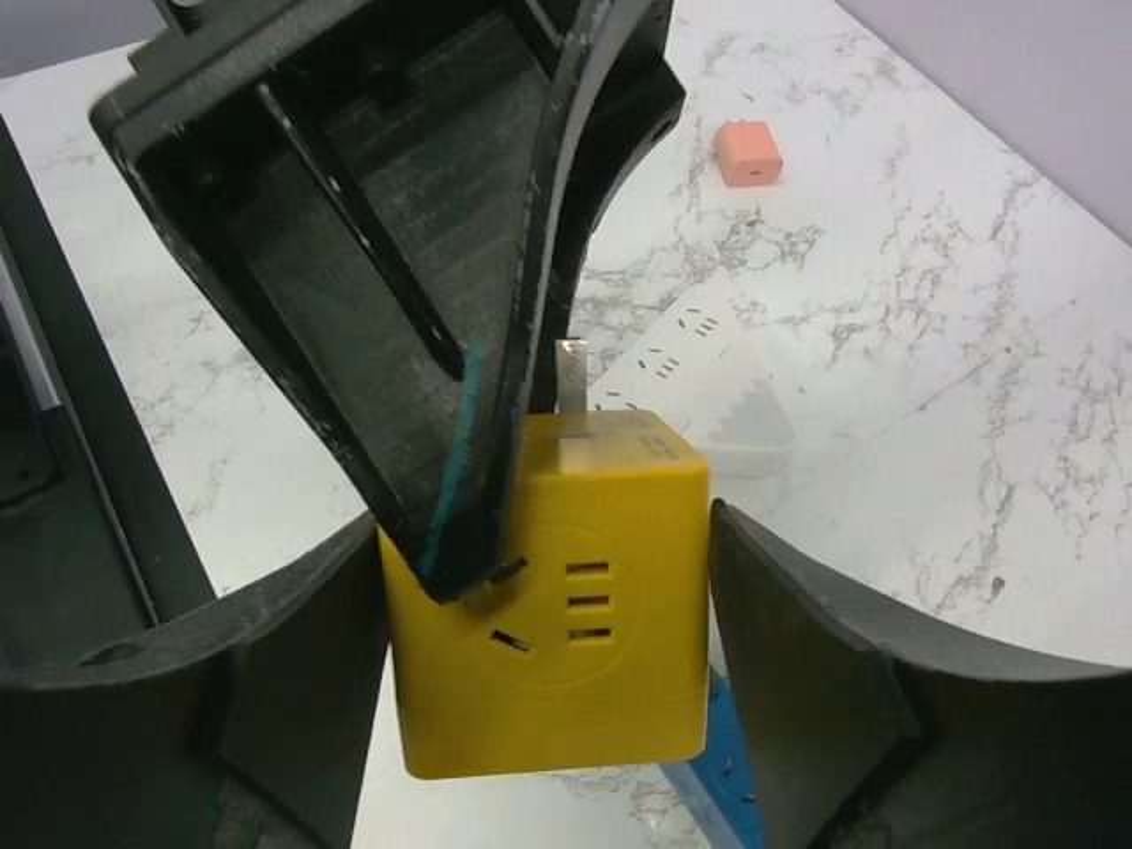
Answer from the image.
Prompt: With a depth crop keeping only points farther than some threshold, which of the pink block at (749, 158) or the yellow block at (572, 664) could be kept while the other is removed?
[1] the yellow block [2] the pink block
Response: 2

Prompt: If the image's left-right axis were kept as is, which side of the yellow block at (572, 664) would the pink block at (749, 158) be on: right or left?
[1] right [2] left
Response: 1

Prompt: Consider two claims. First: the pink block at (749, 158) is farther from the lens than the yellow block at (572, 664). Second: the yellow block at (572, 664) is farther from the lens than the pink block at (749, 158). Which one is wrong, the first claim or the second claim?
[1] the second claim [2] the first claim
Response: 1

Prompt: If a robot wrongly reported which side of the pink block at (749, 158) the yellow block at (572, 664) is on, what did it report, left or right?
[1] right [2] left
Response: 1

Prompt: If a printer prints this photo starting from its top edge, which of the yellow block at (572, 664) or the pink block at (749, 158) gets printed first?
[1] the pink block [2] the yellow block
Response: 1

